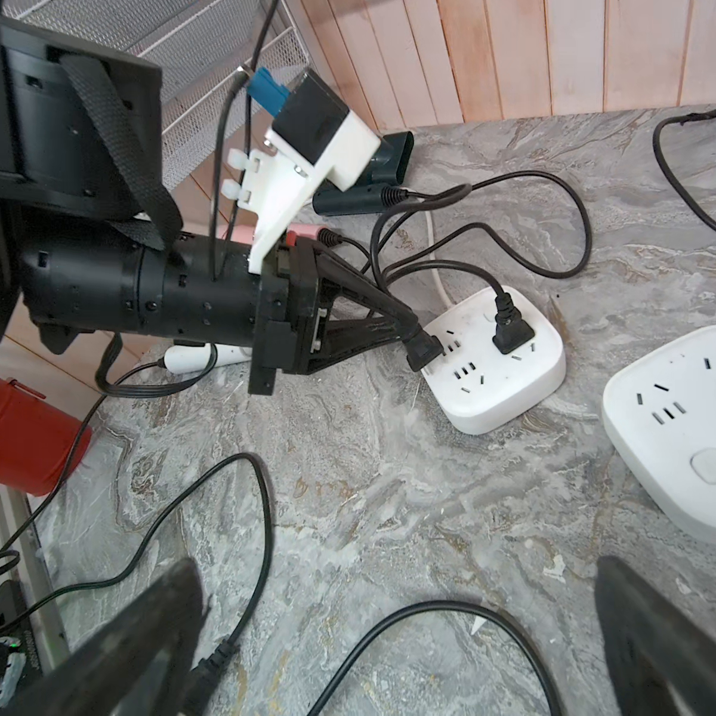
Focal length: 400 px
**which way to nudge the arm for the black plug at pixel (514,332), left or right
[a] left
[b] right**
b

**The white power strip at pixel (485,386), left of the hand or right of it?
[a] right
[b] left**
a

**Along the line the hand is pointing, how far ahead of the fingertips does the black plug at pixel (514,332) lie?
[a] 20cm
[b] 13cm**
a

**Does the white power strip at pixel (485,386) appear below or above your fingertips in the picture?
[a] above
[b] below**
a

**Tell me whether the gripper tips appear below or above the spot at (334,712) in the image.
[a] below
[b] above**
b

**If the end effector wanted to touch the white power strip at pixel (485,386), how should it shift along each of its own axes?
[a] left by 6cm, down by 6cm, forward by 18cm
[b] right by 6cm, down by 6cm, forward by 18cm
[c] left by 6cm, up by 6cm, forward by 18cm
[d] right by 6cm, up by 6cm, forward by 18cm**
b

